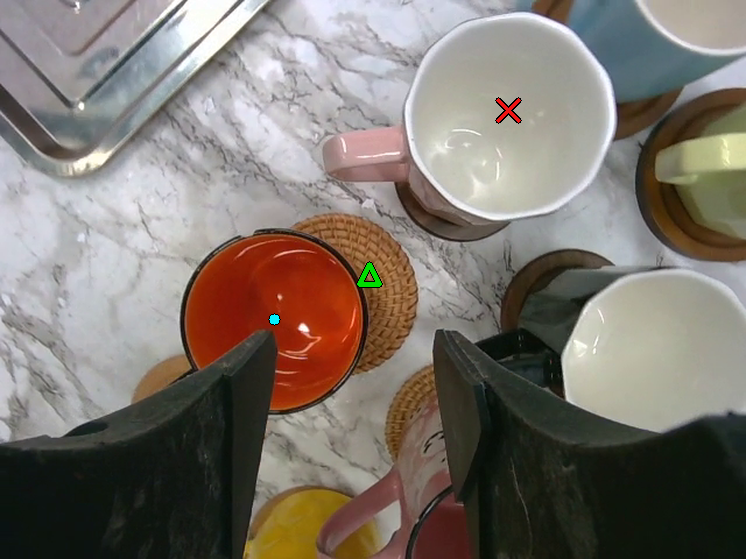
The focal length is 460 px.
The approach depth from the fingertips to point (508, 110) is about 0.137m.
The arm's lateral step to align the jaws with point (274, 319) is 0.053m to the left.
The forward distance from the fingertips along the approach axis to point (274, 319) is 0.081m.
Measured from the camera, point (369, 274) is 0.300m away.
